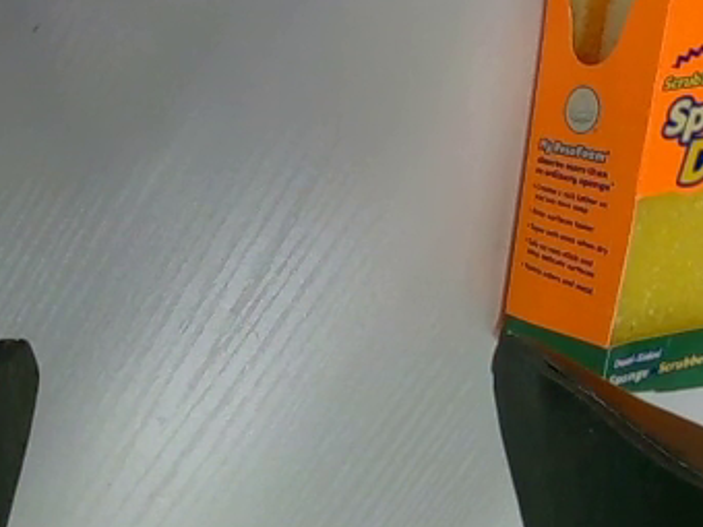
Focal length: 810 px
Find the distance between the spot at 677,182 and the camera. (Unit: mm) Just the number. 233
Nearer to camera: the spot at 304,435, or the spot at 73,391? spot at 73,391
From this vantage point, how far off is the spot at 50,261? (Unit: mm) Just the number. 211
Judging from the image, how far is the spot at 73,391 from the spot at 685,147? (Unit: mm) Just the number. 183
